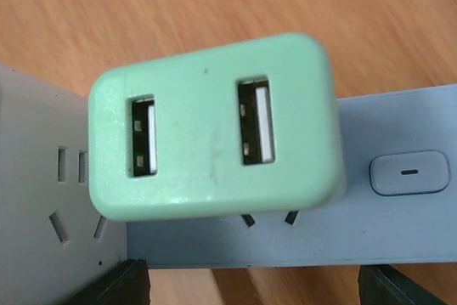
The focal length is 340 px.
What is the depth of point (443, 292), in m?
0.102
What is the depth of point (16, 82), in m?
0.061
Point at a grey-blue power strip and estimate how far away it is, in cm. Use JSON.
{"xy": [456, 221], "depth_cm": 7.7}
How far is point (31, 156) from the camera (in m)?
0.064
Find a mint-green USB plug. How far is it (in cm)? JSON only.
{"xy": [215, 122], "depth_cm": 5.0}
